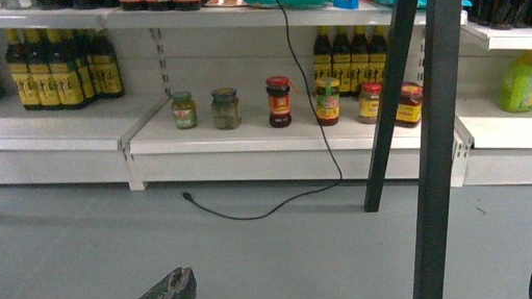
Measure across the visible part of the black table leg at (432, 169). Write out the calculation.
Real span ≈ 4.2 cm
Endpoints: (420, 169), (451, 171)
Span in pixels = √((451 − 420)² + (171 − 169)²) = 31 px
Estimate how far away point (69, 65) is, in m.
1.277
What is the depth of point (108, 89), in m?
1.430
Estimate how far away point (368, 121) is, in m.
1.235
